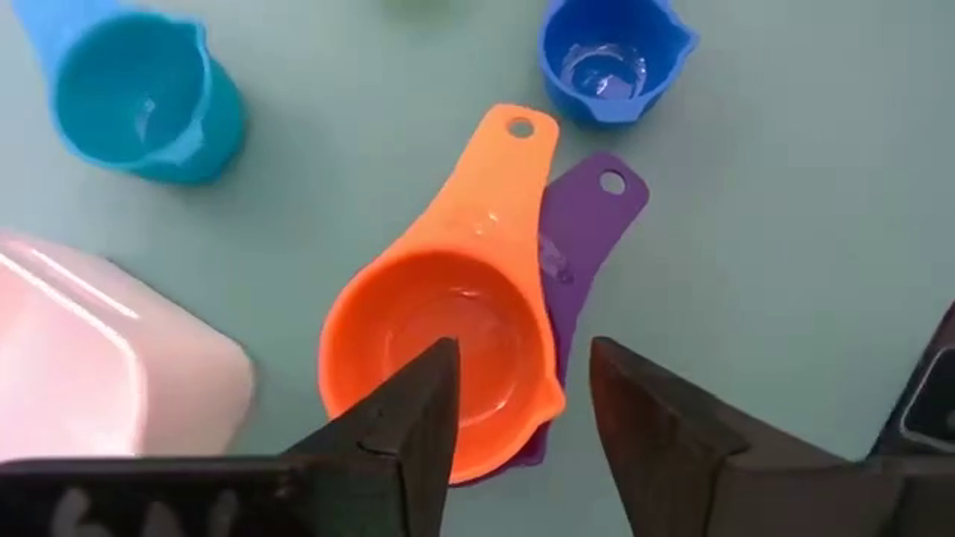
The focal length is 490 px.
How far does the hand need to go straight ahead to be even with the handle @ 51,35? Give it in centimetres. 13.6 cm forward.
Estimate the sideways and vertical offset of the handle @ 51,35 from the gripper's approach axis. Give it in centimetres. Move 19.9 cm left and 8.2 cm up.
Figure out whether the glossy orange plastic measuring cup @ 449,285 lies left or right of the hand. Left, as far as I can tell.
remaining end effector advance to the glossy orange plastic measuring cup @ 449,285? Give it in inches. About 2.3 in along the axis.
